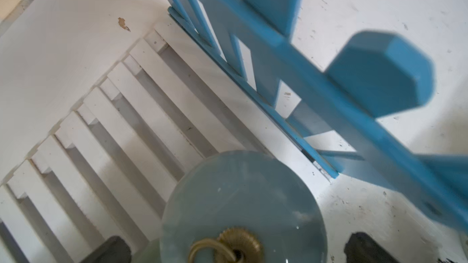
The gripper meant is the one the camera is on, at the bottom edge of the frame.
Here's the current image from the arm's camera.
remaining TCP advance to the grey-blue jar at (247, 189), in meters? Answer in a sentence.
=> The forward offset of the grey-blue jar at (247, 189) from the gripper's fingertips along the approach axis is 0.017 meters.
